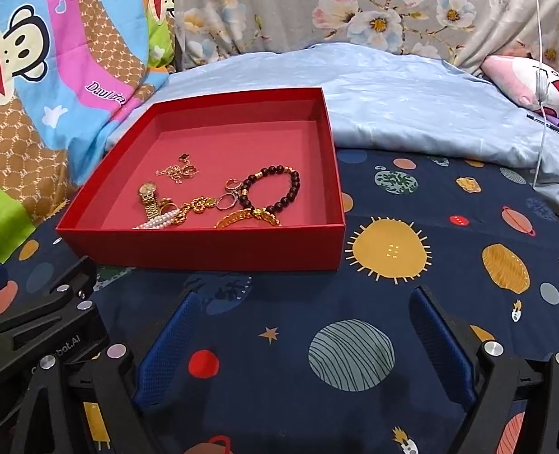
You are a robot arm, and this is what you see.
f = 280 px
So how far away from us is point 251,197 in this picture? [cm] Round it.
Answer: 26
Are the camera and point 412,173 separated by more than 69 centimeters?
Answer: No.
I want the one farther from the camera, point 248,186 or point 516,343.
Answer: point 248,186
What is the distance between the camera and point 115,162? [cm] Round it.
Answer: 27
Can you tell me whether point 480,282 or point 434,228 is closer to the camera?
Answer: point 480,282
